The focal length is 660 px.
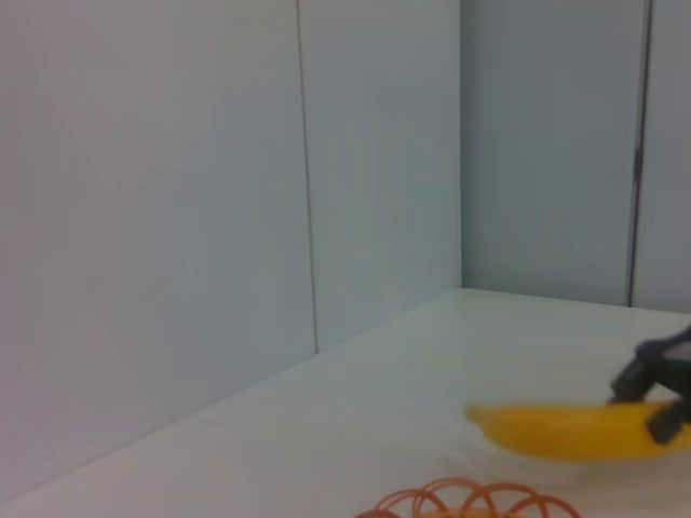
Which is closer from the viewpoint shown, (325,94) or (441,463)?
(441,463)

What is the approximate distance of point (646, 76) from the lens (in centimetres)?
90.2

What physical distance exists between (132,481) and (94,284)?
163 millimetres

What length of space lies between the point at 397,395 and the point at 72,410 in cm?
30.9

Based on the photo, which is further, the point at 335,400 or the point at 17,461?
the point at 335,400

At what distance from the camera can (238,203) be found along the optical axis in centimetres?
67.1

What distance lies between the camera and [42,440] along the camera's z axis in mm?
528

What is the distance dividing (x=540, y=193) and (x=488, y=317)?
22.8 centimetres

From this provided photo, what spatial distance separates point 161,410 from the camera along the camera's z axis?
0.622 m

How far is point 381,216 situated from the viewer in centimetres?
89.5

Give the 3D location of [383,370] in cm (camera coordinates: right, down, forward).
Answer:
(5.2, 12.4, 74.9)

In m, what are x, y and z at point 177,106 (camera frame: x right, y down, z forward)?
(-0.145, -0.141, 0.597)

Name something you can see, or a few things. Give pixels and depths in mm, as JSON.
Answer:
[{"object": "banana", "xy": [567, 431], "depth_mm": 440}]

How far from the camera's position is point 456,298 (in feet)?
3.439

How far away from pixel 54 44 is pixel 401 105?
1.668ft

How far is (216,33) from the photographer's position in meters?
0.627

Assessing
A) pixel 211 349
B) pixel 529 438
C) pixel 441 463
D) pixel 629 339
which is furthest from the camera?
pixel 629 339

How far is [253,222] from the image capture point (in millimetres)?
692
